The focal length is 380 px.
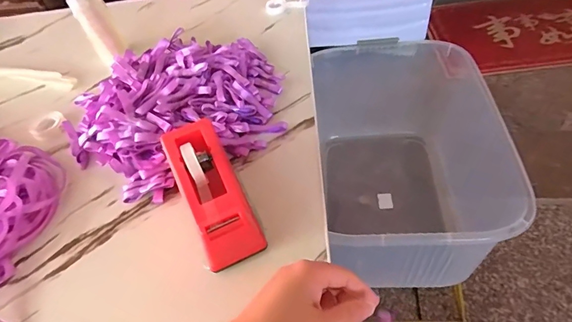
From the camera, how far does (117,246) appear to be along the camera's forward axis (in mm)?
411

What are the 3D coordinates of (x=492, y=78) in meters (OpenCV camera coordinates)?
(0.862, -0.344, 1.565)

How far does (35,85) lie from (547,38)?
203.3 centimetres

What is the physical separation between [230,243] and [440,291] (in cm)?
92.2

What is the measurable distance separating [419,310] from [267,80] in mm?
809

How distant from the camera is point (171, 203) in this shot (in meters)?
0.433

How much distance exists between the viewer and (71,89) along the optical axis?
611 millimetres

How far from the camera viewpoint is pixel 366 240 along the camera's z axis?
0.531m

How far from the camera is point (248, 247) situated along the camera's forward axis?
363 mm

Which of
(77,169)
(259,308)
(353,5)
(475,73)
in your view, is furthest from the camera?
(353,5)

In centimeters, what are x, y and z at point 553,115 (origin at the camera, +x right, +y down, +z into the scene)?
(100.2, -17.2, 140.7)

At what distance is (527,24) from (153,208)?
2.071 m

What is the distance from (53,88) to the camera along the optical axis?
61.8 centimetres

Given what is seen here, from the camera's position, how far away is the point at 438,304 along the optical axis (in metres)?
1.032

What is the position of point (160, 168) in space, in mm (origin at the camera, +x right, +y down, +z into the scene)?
(-150, 9, 448)

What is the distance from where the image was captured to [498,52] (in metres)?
1.701

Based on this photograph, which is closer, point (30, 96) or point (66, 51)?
point (30, 96)

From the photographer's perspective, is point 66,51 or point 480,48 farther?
point 480,48

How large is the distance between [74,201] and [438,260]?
56.9cm

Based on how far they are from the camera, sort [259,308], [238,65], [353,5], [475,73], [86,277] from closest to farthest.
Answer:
1. [259,308]
2. [86,277]
3. [238,65]
4. [475,73]
5. [353,5]

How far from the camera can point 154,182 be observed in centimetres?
44.4

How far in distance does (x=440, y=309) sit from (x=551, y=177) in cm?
61.9

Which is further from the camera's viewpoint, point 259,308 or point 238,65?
point 238,65
